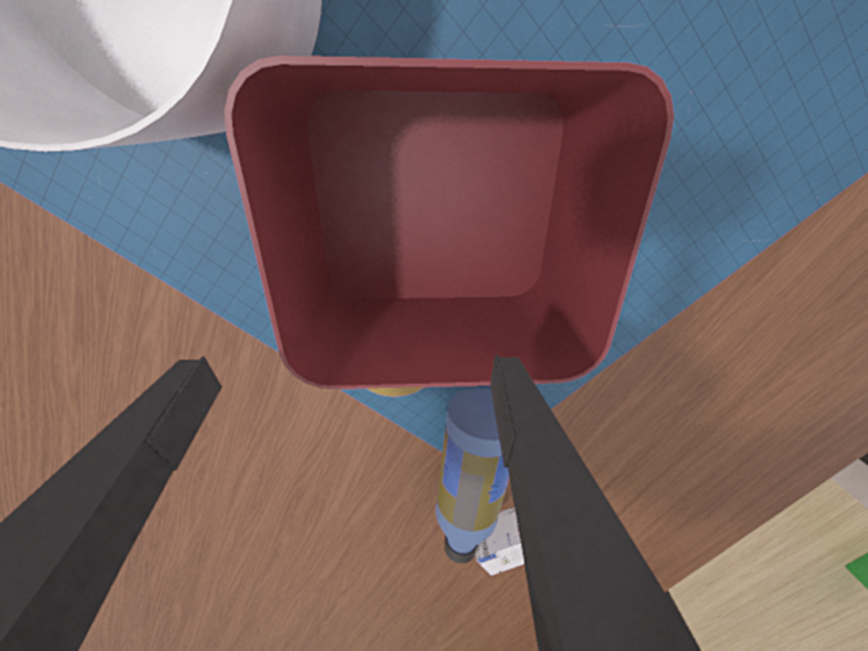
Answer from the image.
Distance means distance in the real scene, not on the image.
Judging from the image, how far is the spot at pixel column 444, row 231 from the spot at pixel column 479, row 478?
16.4 cm.
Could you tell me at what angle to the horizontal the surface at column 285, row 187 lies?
90 degrees.
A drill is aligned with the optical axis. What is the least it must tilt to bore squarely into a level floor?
29 degrees.
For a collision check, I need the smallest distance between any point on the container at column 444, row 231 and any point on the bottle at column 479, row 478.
7.3 cm.
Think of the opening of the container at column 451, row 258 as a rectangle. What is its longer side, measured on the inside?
13.2 cm.
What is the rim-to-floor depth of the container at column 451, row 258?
8.8 cm.
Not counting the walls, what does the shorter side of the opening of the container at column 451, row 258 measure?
11.1 cm.
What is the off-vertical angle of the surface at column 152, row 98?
90 degrees.
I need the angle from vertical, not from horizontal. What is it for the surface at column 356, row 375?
0 degrees.
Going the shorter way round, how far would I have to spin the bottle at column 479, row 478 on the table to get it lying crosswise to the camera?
86 degrees.
